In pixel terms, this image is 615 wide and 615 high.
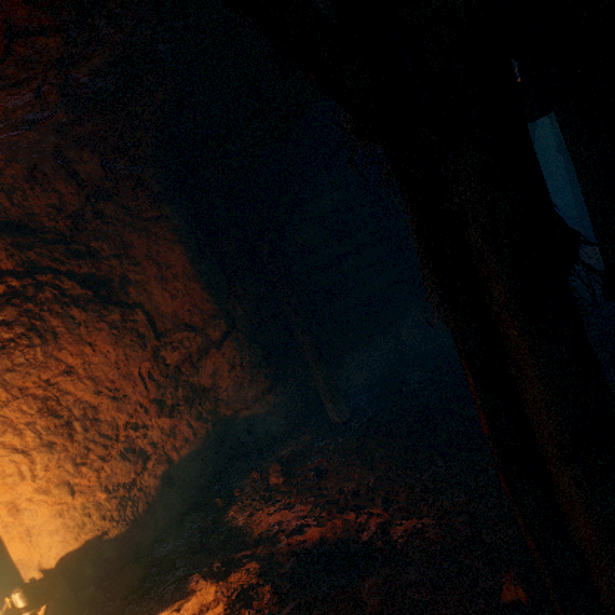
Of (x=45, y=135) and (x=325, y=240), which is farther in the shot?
(x=325, y=240)

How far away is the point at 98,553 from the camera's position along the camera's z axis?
16.3 ft

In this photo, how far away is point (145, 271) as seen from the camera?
5999mm

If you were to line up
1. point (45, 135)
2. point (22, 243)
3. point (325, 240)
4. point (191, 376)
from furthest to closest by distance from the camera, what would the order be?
point (325, 240) > point (191, 376) > point (22, 243) > point (45, 135)

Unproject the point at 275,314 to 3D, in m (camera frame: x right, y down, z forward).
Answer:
(-0.49, 0.12, 7.11)

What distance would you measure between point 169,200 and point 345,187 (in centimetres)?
308

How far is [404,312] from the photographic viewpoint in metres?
7.98

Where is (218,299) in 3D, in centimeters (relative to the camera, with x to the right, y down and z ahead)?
(-123, -10, 643)

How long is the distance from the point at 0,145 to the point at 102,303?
193cm

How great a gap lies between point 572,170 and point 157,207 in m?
9.11

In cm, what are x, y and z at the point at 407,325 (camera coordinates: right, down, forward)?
(164, 33, 800)

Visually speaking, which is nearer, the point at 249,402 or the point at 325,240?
the point at 249,402

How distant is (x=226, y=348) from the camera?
21.7ft

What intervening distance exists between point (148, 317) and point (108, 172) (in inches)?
70.4

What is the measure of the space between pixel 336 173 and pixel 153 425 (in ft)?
15.1

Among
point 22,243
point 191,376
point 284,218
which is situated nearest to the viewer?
point 22,243

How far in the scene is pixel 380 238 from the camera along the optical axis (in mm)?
8122

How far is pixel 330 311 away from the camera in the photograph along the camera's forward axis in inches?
284

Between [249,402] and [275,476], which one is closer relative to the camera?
[275,476]

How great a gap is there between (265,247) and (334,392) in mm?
2284

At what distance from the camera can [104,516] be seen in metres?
5.18

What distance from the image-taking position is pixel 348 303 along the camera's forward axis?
24.3ft

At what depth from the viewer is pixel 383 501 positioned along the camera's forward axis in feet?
15.0
